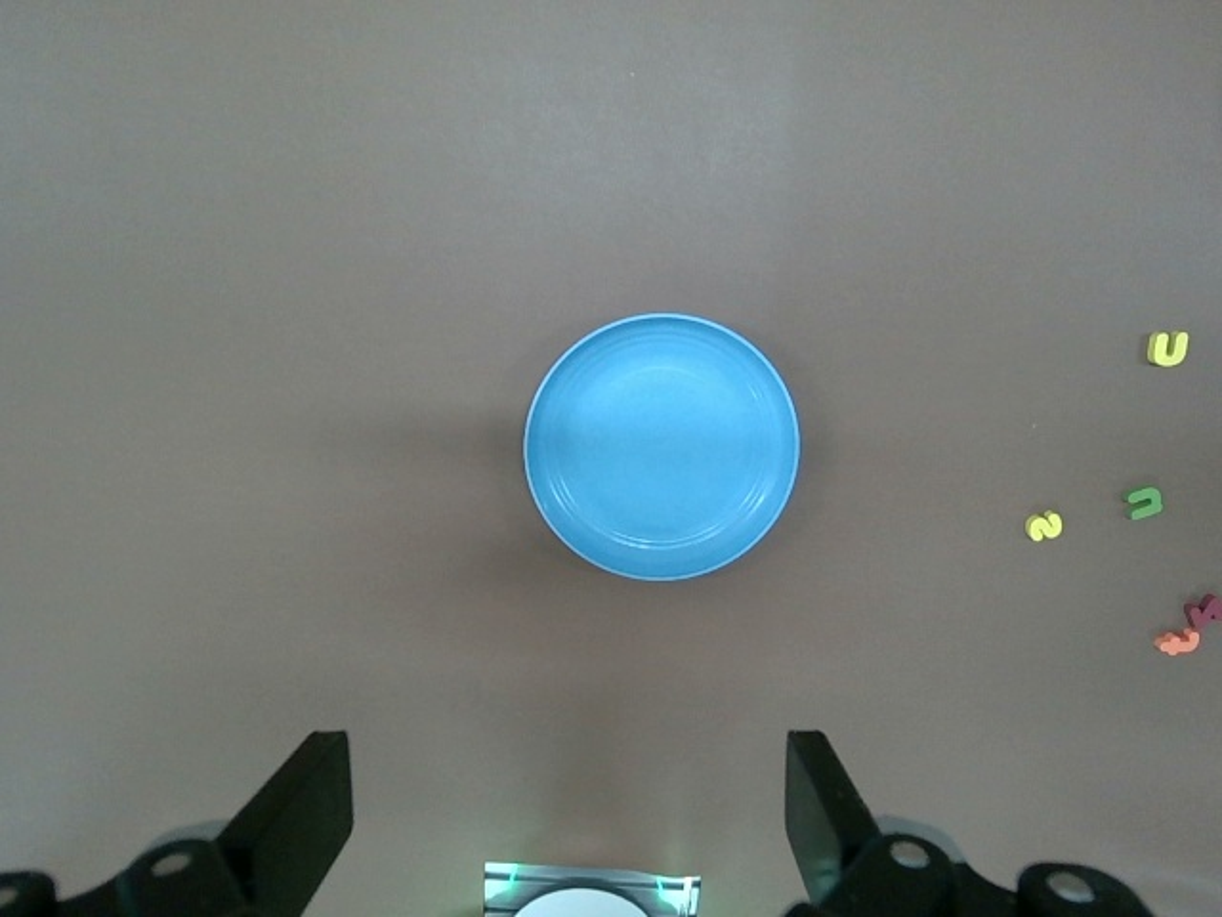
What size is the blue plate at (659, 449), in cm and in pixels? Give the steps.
Physical span ≈ 19.6 cm
Opposite edges: (539, 508), (783, 386)
Span in the image = √((783 − 539)² + (508 − 386)²) = 273 px
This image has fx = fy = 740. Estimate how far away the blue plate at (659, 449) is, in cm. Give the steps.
Depth = focal length × physical span / span in the image = 740 × 19.6 / 273 = 53.1 cm
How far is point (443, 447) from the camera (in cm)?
55.3
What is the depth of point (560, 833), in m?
0.646
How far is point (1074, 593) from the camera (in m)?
0.588
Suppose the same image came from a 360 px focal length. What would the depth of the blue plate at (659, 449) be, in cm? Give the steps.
Depth = focal length × physical span / span in the image = 360 × 19.6 / 273 = 25.8 cm
